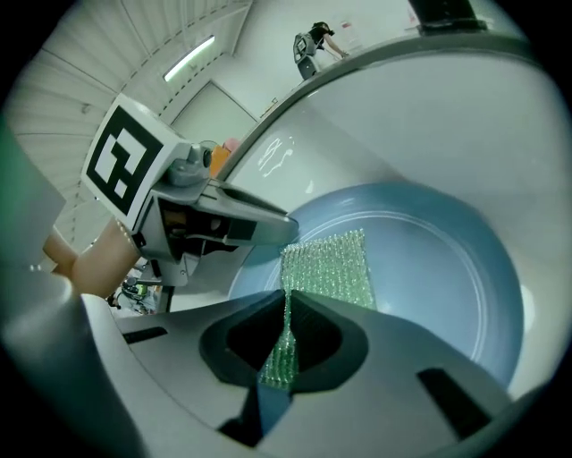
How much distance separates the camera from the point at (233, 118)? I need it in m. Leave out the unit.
3.022
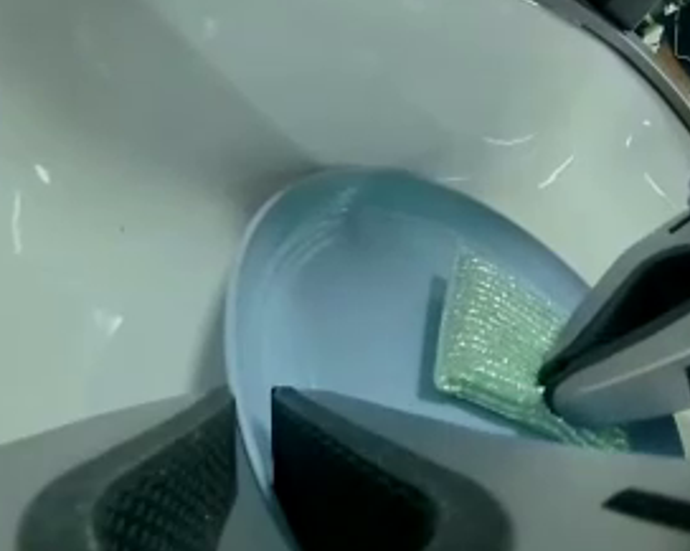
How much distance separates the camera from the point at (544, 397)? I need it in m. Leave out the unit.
0.172
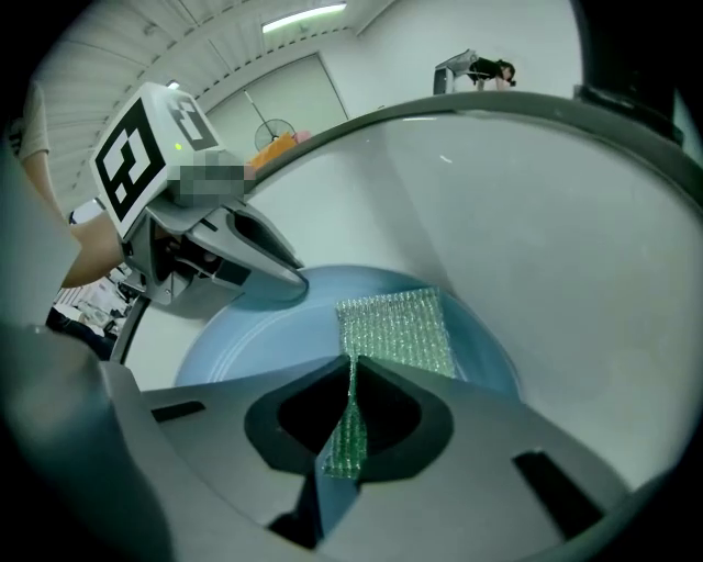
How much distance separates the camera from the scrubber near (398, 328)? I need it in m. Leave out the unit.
0.117
